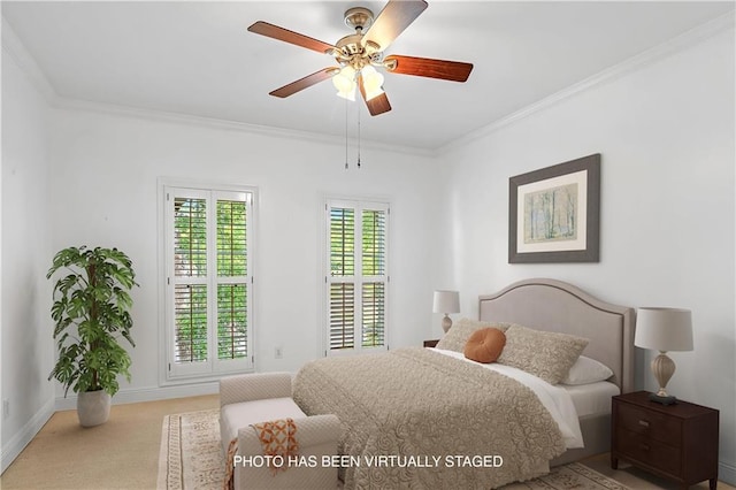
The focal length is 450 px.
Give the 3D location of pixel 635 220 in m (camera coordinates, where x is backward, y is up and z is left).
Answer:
(-3.29, 0.18, -1.95)

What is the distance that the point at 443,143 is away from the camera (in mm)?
5480

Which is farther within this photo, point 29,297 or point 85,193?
point 85,193

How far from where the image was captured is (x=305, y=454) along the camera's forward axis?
227 centimetres

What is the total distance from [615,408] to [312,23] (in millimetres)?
3097

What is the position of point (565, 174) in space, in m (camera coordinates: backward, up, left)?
(-3.83, 0.60, -1.68)

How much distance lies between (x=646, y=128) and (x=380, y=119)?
93.0 inches

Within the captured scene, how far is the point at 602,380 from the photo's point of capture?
10.5ft

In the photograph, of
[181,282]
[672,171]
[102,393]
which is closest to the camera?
[672,171]

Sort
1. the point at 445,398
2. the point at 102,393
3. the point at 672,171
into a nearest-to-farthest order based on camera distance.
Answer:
the point at 445,398 → the point at 672,171 → the point at 102,393

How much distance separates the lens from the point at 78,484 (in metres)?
2.72

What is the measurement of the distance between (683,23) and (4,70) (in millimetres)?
4376

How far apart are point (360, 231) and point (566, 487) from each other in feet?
11.1

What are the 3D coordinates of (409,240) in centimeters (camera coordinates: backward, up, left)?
(-565, 5, -53)

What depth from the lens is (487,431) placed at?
250 centimetres

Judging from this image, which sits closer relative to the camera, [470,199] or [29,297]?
[29,297]

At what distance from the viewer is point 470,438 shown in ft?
8.06

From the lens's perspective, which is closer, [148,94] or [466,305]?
[148,94]

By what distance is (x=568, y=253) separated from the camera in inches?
148

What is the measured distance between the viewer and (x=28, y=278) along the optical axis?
3.47 metres

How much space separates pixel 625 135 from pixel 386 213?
2.77m

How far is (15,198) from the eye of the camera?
3.17 meters

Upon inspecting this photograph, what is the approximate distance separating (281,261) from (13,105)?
263 centimetres
